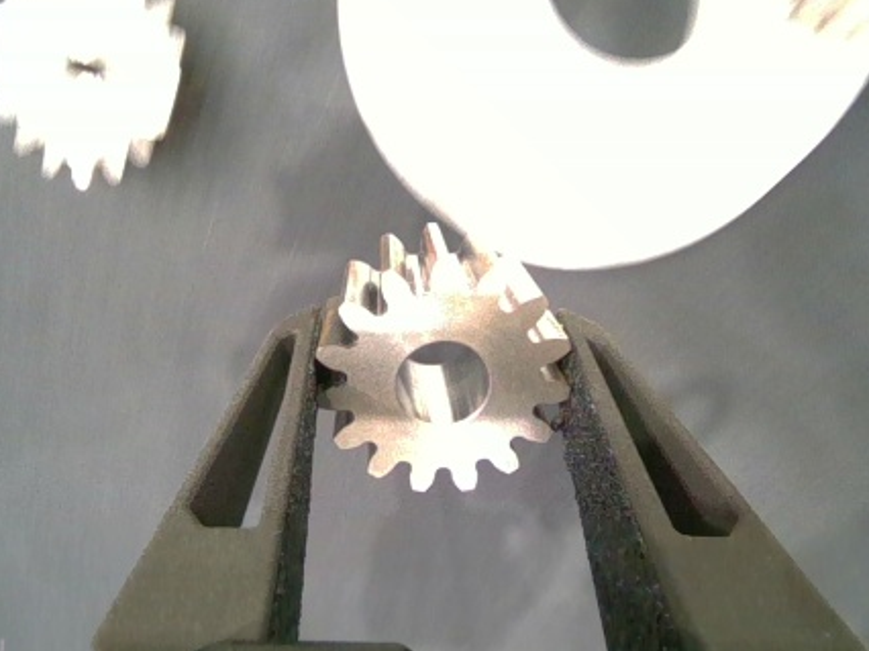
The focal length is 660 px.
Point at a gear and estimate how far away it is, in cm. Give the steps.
Pixel: (409, 319)
Endpoints: (399, 462), (492, 253)
Size in pixels = √((492 - 399)² + (462 - 253)²) = 229 px
Actual size ≈ 3.9 cm
Distance = focal length · actual size / size in pixels = 660 · 3.9 / 229 = 11.2 cm
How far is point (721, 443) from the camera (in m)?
0.211
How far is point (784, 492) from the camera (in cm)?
21.7
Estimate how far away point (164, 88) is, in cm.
15.6
